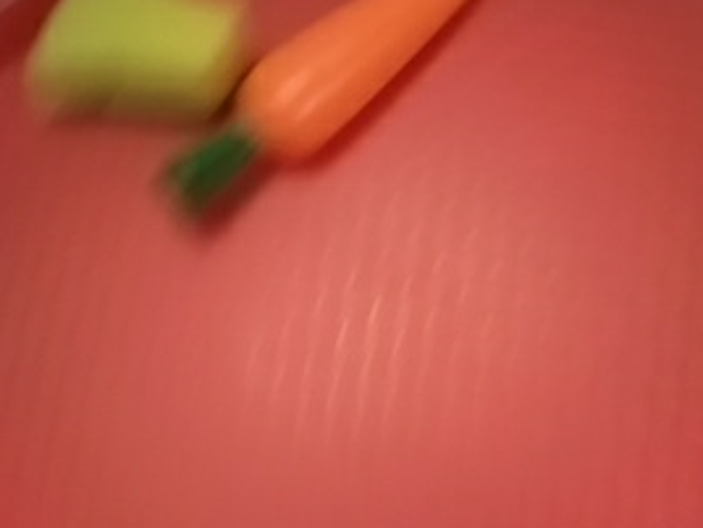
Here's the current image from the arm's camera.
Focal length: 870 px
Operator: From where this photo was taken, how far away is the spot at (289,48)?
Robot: Approx. 27 cm.
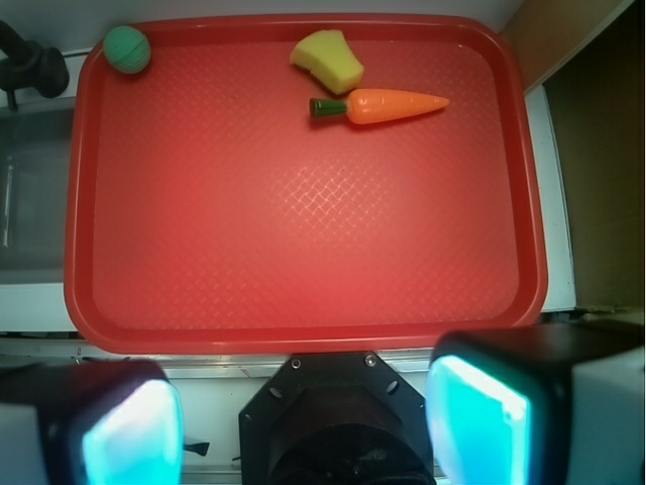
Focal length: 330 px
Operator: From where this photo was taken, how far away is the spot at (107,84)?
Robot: Approx. 31 cm.
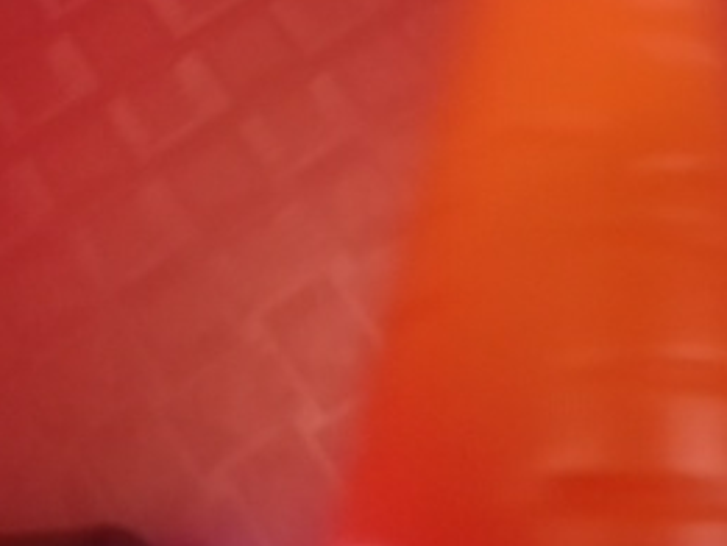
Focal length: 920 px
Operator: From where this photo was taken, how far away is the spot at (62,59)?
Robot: Approx. 10 cm.
